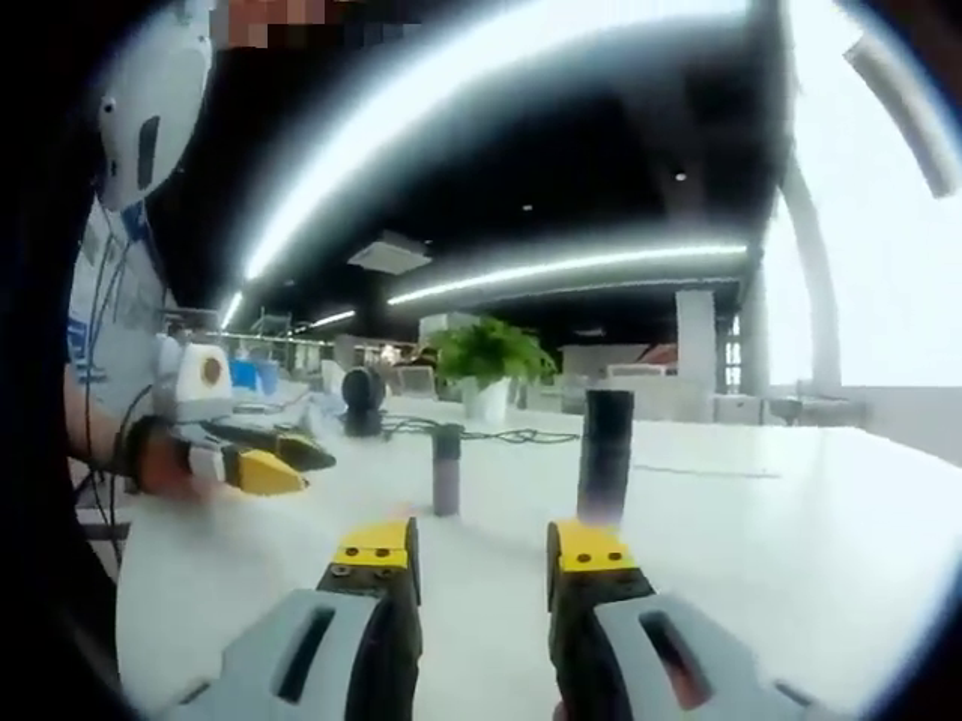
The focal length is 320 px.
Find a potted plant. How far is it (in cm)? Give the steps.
Position in the image: (483, 353)
Edges: (460, 384), (527, 333)
Apparent size = sqrt((527 - 460)^2 + (384 - 333)^2) = 84 px
True size ≈ 25.0 cm
Distance from the camera = focal length * true size / apparent size = 320 * 25.0 / 84 = 95.2 cm
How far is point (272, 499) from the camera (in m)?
0.231
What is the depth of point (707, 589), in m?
0.121
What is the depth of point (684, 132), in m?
1.540
